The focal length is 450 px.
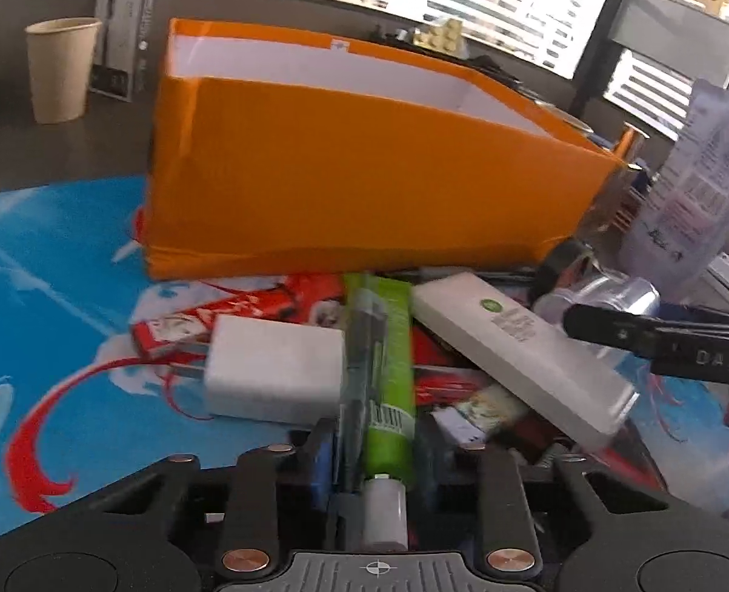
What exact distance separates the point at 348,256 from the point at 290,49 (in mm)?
207

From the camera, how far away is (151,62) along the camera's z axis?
0.388m

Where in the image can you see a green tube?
[385, 361]

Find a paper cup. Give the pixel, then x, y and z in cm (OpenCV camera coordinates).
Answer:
(61, 69), at (-26.8, -20.3, 29.5)

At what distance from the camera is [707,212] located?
0.308 m

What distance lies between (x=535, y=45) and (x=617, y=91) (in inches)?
6.41

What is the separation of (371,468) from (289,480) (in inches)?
1.64

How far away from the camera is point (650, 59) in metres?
0.544

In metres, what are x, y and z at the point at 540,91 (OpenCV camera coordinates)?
(0.284, -0.338, 0.647)

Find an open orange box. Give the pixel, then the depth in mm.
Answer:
(367, 166), 210 mm

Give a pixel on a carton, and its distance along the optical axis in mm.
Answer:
(128,39), 352 mm

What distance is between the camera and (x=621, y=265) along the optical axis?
40.4 centimetres

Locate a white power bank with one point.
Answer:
(519,355)

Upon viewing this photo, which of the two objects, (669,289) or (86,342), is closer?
(86,342)

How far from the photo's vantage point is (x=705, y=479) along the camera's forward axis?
0.202 metres

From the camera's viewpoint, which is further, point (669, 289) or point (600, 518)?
point (669, 289)

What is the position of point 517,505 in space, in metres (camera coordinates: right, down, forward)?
(0.027, 0.037, 0.071)

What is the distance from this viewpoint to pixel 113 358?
0.557 feet

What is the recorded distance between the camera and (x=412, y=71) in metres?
0.383

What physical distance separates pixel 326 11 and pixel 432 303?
0.425 metres

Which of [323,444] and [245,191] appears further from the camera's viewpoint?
[245,191]

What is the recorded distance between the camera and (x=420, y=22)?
20.13 inches

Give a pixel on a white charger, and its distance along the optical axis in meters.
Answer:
(276, 373), 0.163 meters
